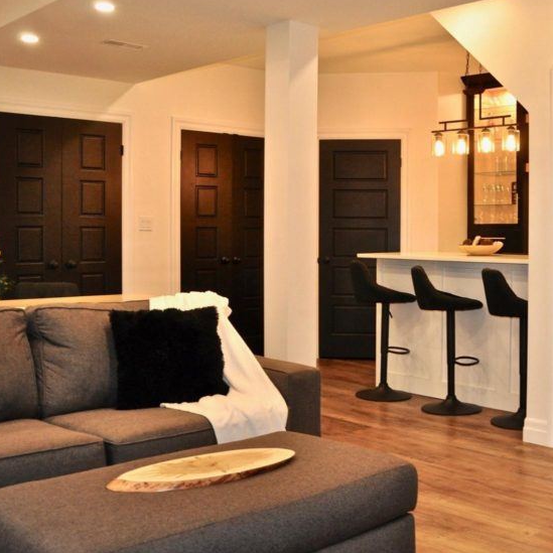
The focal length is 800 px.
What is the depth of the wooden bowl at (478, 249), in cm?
589.1
